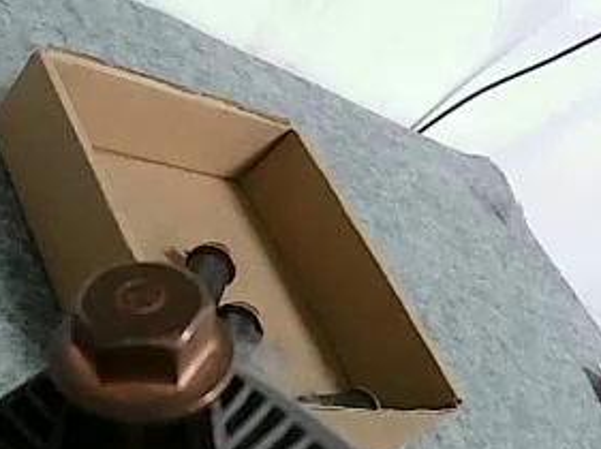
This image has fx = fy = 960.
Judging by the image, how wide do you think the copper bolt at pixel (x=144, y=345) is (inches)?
0.8
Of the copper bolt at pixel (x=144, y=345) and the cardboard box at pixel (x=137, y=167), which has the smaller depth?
copper bolt
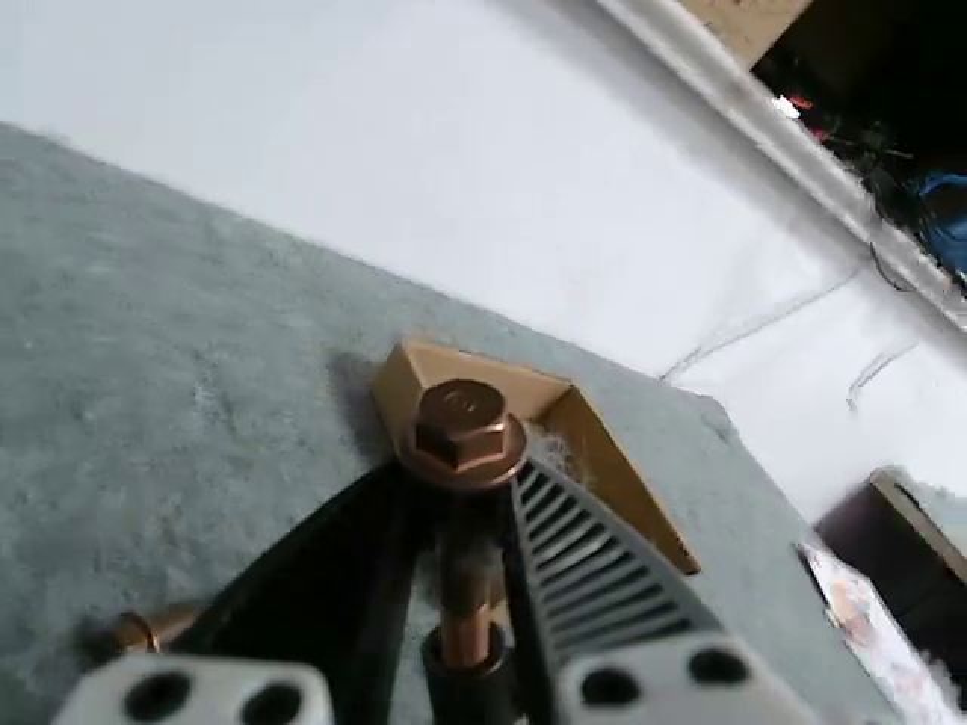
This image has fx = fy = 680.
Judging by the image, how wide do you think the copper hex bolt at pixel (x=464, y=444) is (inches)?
0.8
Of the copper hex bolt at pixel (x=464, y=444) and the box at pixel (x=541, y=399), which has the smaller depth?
copper hex bolt
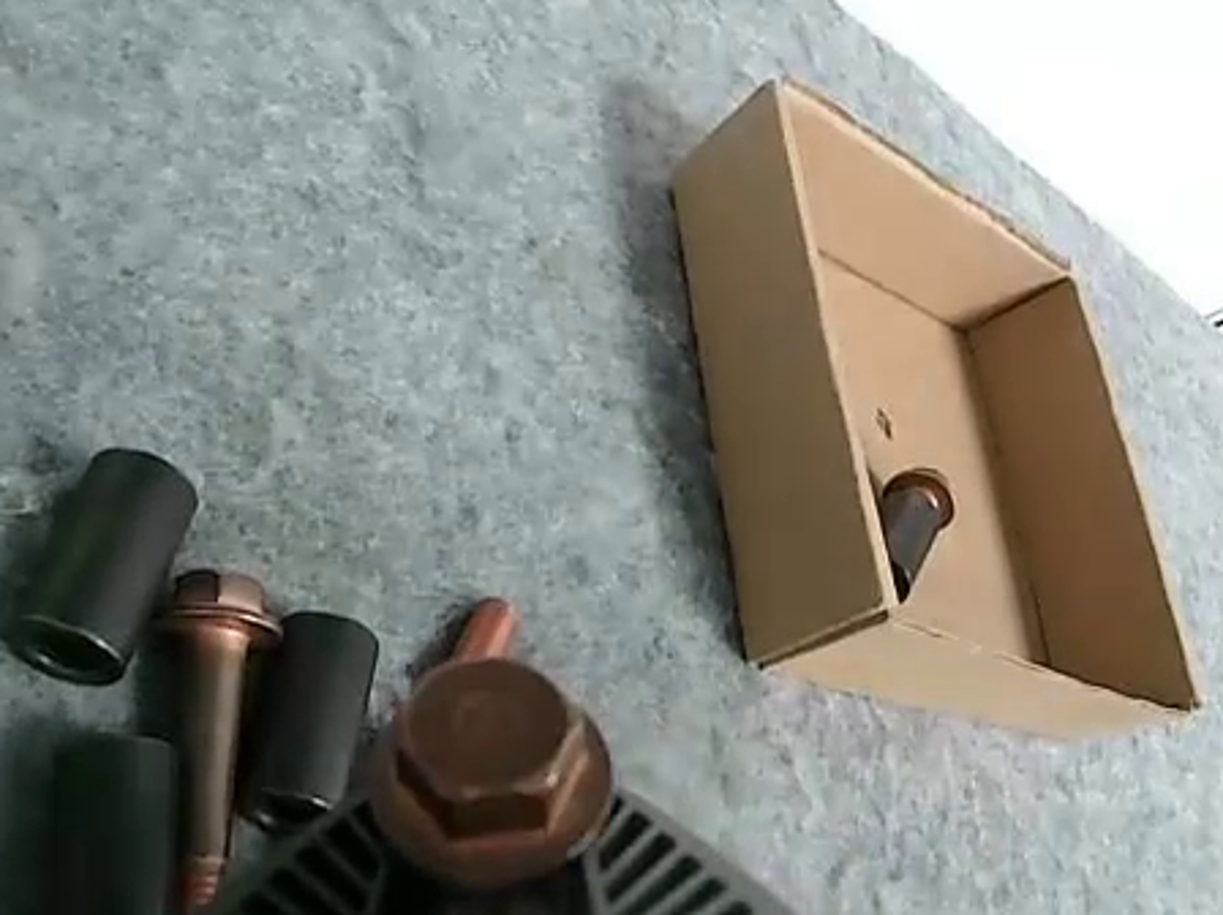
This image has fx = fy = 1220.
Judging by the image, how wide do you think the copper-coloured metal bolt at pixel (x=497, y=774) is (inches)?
0.8
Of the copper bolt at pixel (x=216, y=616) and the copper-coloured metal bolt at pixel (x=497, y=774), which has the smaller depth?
copper-coloured metal bolt
